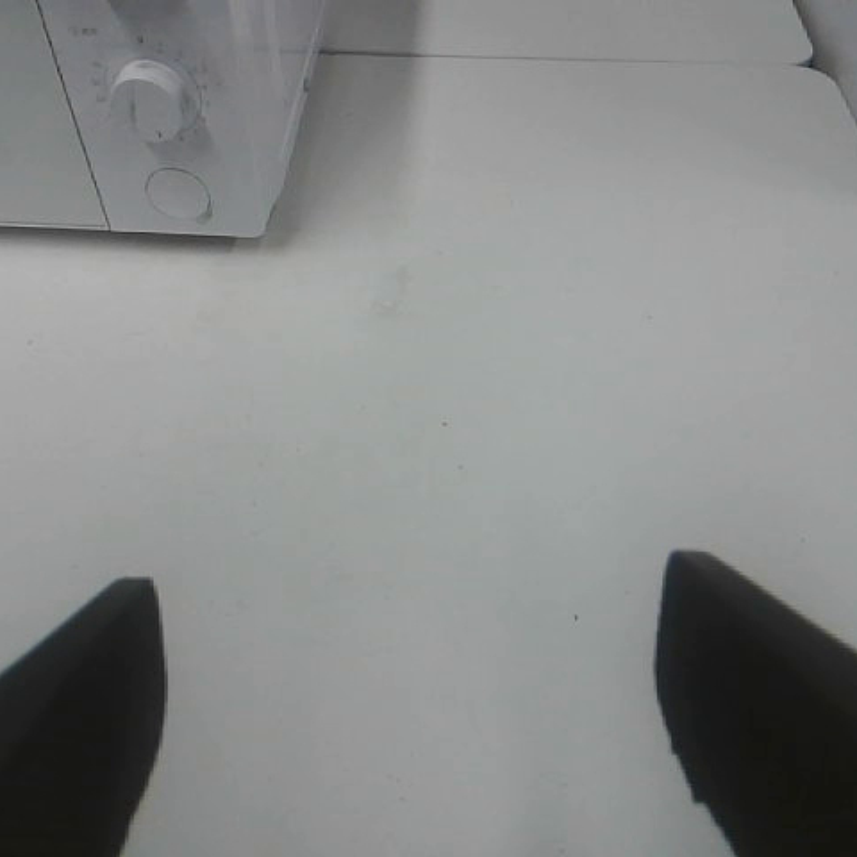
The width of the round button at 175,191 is 3.4cm.
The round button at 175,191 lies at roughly 49.5cm from the camera.
